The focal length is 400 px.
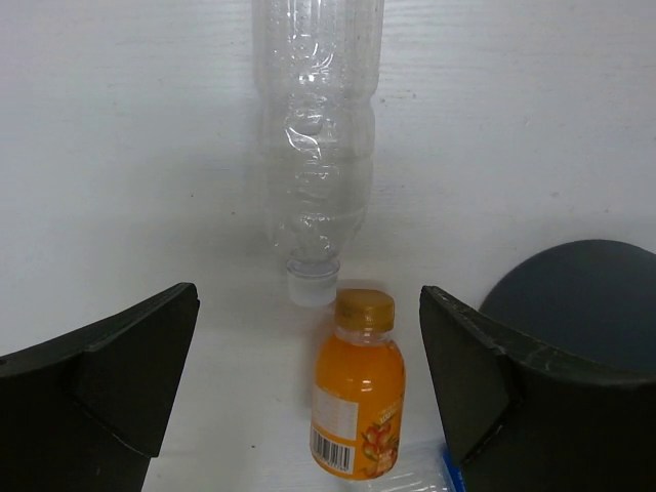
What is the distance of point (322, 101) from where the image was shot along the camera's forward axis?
0.782ft

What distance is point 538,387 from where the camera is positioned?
6.7cm

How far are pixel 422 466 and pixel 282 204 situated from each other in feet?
0.915

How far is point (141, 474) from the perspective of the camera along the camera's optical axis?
0.108 m

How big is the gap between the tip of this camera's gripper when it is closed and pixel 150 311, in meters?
0.056

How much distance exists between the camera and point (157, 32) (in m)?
0.220

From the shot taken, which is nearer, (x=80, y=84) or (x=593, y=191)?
(x=80, y=84)

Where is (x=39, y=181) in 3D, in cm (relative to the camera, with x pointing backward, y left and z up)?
(-25.1, 17.7, 4.3)

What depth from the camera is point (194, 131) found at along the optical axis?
0.243m

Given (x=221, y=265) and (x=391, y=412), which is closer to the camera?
(x=391, y=412)

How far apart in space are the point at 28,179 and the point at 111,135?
2.48 inches

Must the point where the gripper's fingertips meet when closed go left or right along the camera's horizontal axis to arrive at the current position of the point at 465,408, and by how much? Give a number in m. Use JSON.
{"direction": "right", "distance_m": 0.043}

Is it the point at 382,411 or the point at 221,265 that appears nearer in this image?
the point at 382,411

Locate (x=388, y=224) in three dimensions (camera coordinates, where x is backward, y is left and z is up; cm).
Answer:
(-27.1, -4.6, 1.7)

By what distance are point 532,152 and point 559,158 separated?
0.062 feet

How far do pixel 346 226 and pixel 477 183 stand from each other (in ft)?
0.293

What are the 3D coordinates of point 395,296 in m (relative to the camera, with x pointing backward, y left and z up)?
(-0.294, -0.055, -0.034)

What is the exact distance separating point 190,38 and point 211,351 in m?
0.213

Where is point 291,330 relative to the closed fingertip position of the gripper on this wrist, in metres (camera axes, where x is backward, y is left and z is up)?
(-0.153, 0.016, -0.044)

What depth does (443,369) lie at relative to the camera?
12.1cm

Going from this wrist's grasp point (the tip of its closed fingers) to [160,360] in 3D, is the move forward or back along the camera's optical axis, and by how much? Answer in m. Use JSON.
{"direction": "back", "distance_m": 0.031}

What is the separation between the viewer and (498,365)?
0.270 feet

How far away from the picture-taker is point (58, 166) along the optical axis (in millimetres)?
247

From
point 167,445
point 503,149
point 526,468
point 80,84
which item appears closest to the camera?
point 526,468

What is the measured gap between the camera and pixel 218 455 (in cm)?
35.3

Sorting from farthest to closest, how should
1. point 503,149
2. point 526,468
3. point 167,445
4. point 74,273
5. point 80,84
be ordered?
1. point 167,445
2. point 74,273
3. point 503,149
4. point 80,84
5. point 526,468

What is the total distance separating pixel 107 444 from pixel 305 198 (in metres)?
0.192
